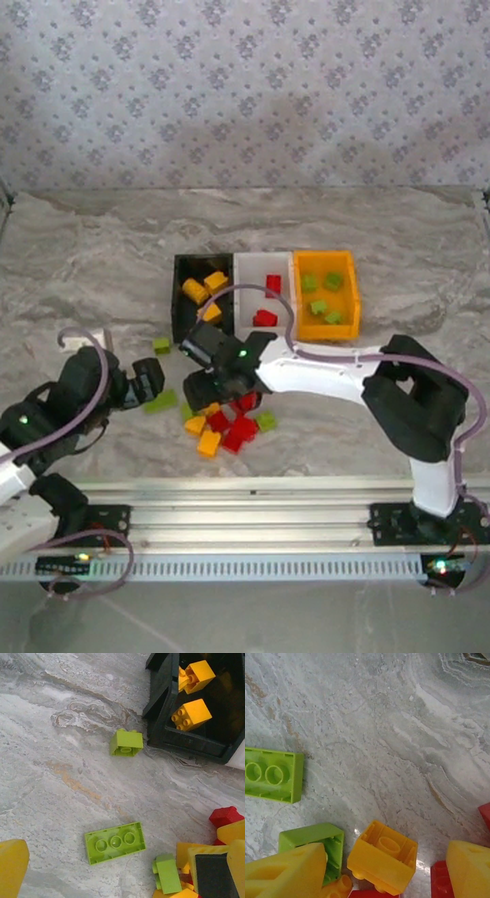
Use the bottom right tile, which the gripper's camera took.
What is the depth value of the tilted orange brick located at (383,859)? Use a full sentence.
Seen from the camera, the tilted orange brick located at (383,859) lies at a depth of 9.6 cm.
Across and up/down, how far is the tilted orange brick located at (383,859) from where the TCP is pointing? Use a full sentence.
For the TCP to aim directly at the tilted orange brick located at (383,859), the required in-plane correction is 0.1 cm to the left and 0.6 cm down.
